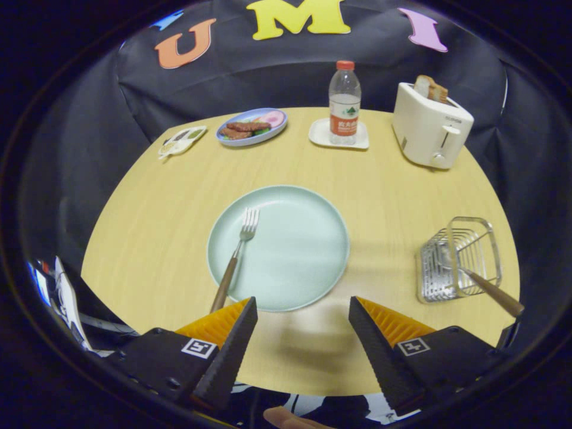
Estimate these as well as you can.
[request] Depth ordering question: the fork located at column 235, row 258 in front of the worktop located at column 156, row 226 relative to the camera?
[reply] yes
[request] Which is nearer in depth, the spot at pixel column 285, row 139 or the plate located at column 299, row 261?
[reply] the plate located at column 299, row 261
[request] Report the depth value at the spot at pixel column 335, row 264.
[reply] 24.6 centimeters
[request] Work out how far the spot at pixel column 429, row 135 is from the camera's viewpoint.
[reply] 26.1 centimeters
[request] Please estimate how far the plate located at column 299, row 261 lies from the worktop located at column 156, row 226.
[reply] 32.3 centimeters
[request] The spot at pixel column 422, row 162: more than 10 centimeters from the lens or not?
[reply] yes
